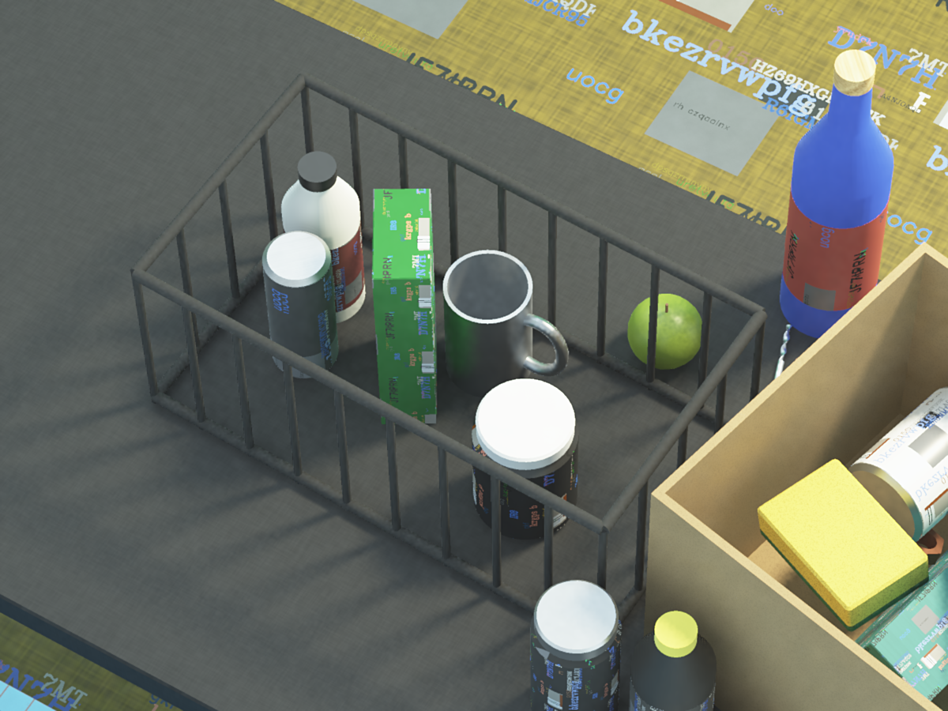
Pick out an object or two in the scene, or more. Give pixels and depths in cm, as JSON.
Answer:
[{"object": "jar", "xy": [528, 449], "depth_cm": 263.9}, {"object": "sponge", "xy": [843, 545], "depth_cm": 254.1}]

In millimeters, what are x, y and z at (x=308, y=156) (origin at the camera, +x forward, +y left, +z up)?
(2726, 127, 153)

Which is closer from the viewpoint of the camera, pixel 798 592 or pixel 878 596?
pixel 878 596

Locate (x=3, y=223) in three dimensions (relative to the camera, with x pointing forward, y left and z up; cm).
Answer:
(290.5, 38.6, 10.8)

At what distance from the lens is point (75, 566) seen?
2721 millimetres

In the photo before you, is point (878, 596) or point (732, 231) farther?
point (732, 231)

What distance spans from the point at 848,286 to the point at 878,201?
101 millimetres

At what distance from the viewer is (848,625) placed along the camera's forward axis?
2528mm

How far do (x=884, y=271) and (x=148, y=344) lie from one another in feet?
3.88

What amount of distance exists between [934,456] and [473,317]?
0.41m

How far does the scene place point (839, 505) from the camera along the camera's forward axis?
8.405 feet

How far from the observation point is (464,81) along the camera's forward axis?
3849 millimetres

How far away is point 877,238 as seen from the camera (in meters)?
2.74

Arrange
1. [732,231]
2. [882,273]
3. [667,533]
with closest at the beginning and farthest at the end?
[667,533]
[732,231]
[882,273]

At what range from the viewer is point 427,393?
275.3cm

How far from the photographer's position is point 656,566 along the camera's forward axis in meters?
2.56

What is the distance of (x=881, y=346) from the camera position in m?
2.66

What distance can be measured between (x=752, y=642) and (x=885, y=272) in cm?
123.0
